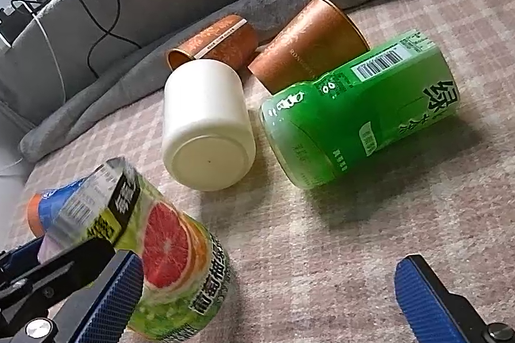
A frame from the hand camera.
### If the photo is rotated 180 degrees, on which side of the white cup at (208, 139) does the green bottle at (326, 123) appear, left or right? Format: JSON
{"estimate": "left"}

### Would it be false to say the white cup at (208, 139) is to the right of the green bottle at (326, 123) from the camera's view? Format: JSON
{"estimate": "yes"}

